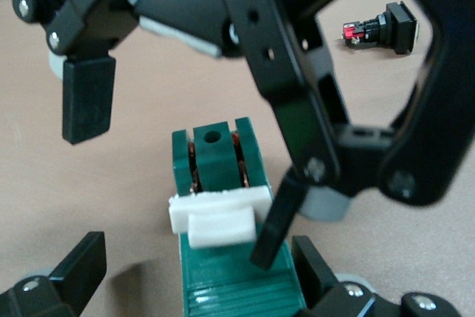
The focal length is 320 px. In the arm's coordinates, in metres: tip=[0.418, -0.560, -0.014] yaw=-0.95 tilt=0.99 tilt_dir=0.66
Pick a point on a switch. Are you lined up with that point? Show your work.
Switch: at (236, 291)
Spot straight below the gripper: (198, 250)
Offset right in the picture ~ 0.020 m
Offset up in the picture ~ -0.036 m
Picture right, in the arm's axes = (cos(yaw), sin(yaw)) = (cos(-0.95), sin(-0.95)) = (0.582, -0.813)
Picture up, in the arm's axes = (-sin(yaw), cos(yaw)) = (0.813, 0.582)
Move = offset right * picture right + offset up * picture up = 0.020 * (0.582, -0.813) + (-0.036) * (0.813, 0.582) = (-0.018, -0.037) m
Goal = tip + move = (0.418, -0.560) + (-0.018, -0.037) = (0.400, -0.597) m
Distance to move = sqrt((-0.018)**2 + (-0.037)**2) = 0.041 m
Lined up (within 0.02 m)? 0.041 >= 0.02, so no
